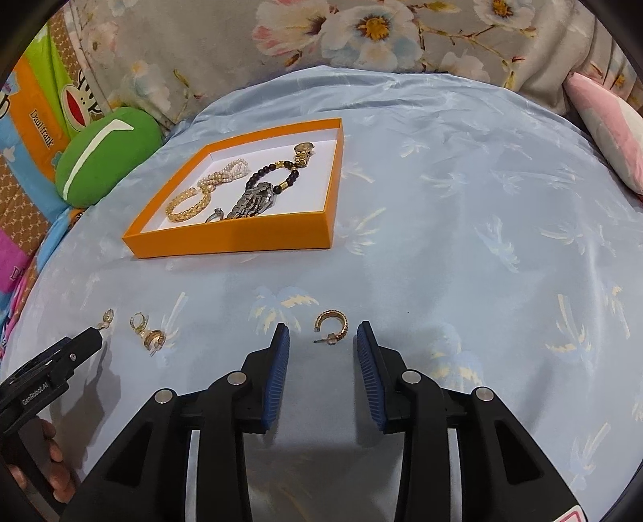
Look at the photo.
Tell me the distance from the viewpoint to pixel (144, 308).
A. 11 cm B. 16 cm
B. 16 cm

Tell me the distance from the viewpoint to pixel (488, 329).
A. 20 cm B. 37 cm C. 11 cm
C. 11 cm

Tell me the distance from the viewpoint to pixel (502, 377).
A. 17 cm B. 9 cm
B. 9 cm

Tell me the distance from the viewpoint to pixel (451, 366).
A. 11 cm B. 19 cm
A. 11 cm

